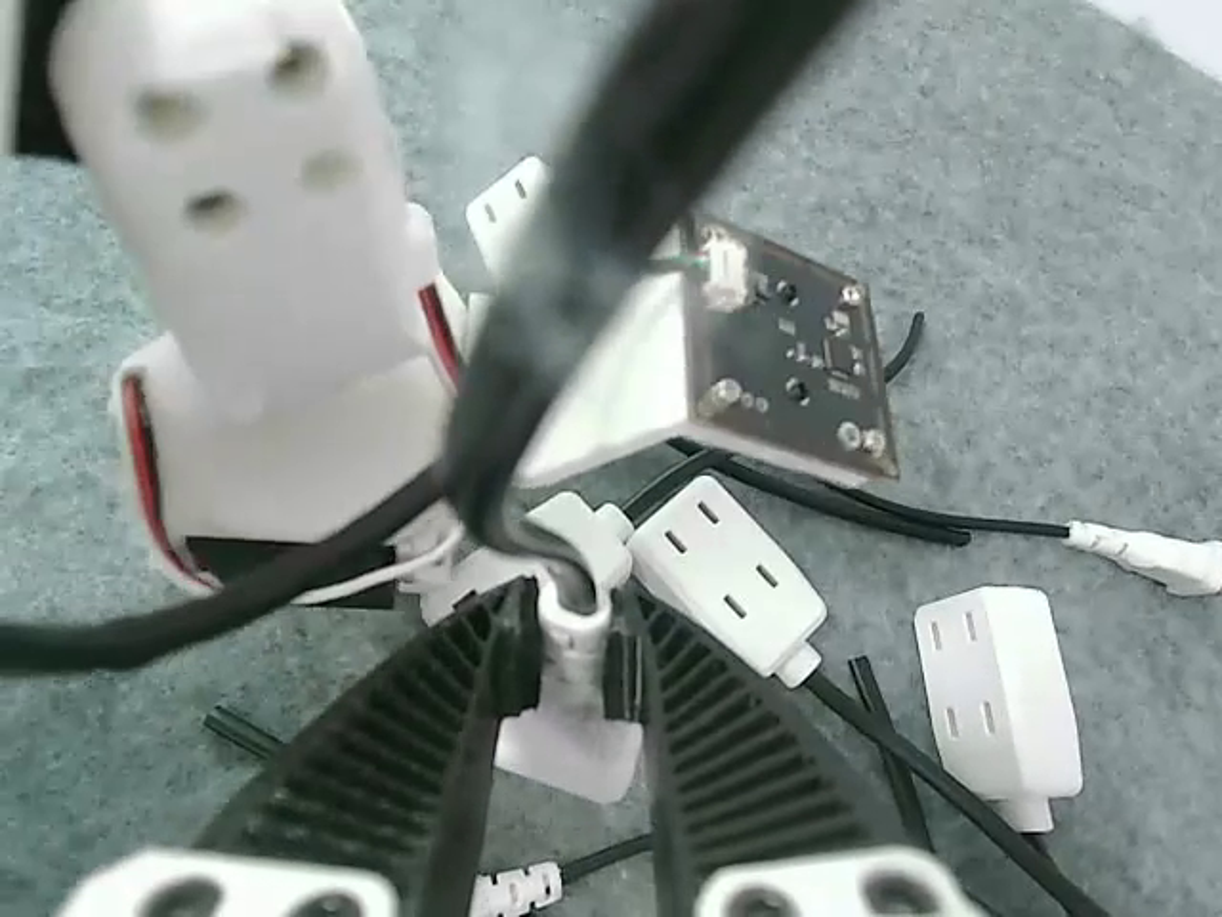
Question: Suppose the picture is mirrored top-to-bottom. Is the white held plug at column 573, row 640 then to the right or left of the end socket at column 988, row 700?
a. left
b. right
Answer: a

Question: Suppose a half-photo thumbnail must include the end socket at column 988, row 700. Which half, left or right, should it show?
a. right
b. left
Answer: a

